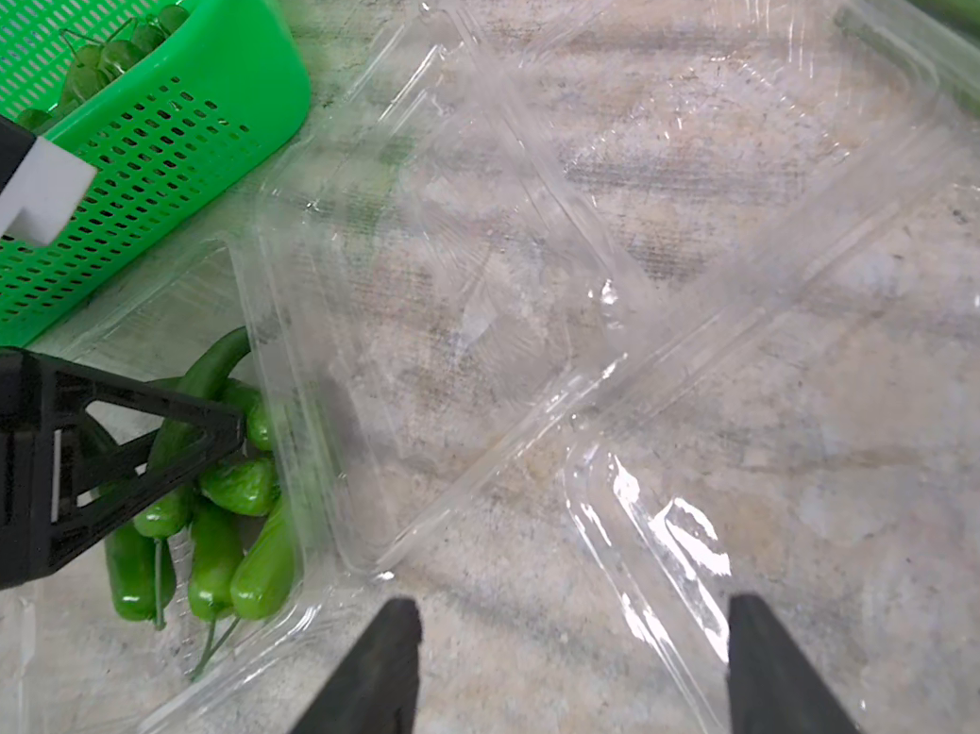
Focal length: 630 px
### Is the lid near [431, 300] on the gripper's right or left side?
left

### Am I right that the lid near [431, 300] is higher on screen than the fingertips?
yes

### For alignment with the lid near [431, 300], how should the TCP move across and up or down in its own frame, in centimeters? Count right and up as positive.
[-6.9, -5.5]

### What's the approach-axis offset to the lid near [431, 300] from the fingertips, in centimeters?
20.6

